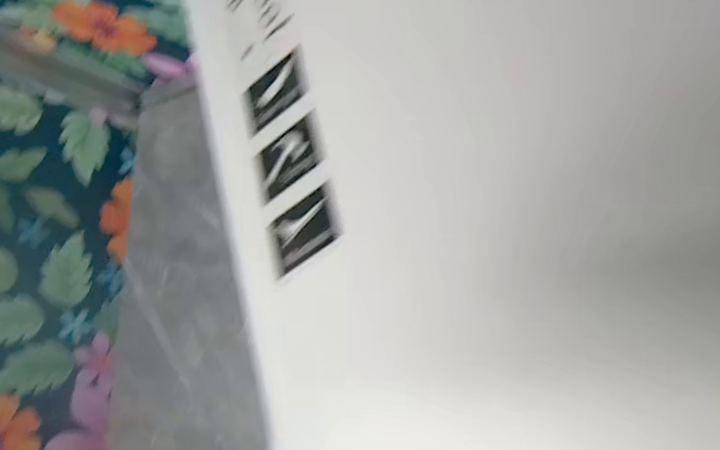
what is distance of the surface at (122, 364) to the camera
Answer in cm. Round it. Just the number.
74
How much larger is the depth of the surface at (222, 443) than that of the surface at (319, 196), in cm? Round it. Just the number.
37
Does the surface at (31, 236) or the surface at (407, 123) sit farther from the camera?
surface at (31, 236)
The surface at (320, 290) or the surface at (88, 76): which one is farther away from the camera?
surface at (88, 76)
